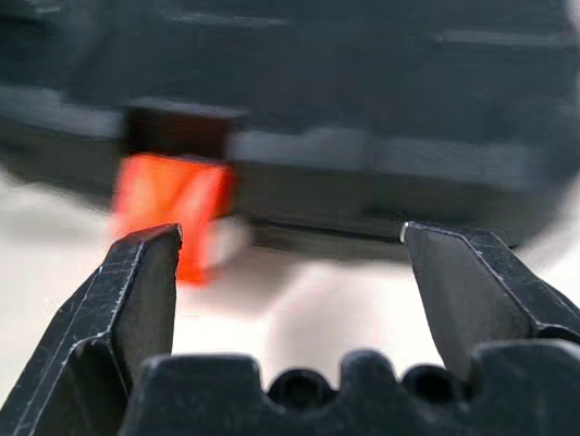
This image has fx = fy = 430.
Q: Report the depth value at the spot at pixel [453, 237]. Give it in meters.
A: Around 0.090 m.
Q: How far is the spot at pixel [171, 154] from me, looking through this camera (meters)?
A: Around 0.143 m.
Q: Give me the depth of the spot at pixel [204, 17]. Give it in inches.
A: Around 6.2 in.
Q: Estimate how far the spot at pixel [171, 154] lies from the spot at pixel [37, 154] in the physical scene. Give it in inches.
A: Around 2.3 in.
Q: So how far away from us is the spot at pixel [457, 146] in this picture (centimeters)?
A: Around 12.2 cm.
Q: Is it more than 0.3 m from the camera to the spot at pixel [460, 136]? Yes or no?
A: No.
